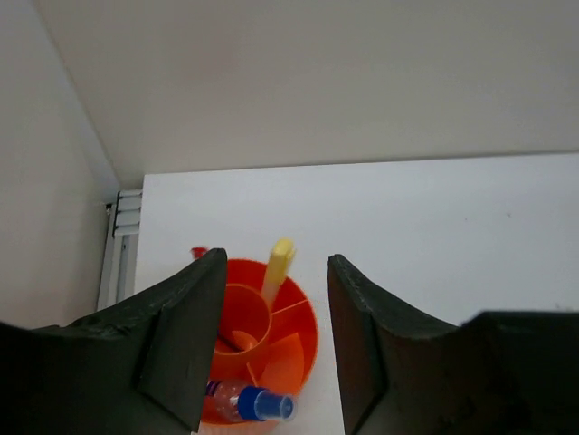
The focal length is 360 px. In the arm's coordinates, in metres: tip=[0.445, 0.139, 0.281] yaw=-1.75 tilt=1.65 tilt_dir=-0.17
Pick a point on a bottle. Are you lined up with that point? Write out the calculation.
Bottle: at (240, 401)
Where the gripper would land if it went straight down: (264, 386)
Error right in the image ~ -0.017 m
Error up in the image ~ -0.007 m
Image right, in the arm's axes = (cos(yaw), sin(yaw)) = (cos(-1.75), sin(-1.75)) = (-0.178, -0.984)
Image up, in the arm's axes = (-sin(yaw), cos(yaw)) = (0.984, -0.178)
Move = error right * image right + error up * image up = -0.017 * (-0.178, -0.984) + (-0.007) * (0.984, -0.178) = (-0.004, 0.018) m
Target = tip + move = (0.445, 0.139) + (-0.004, 0.018) = (0.441, 0.157) m
Length of the move = sqrt((-0.004)**2 + 0.018**2) = 0.018 m
Lined up (within 0.02 m)? 0.018 < 0.02, so yes
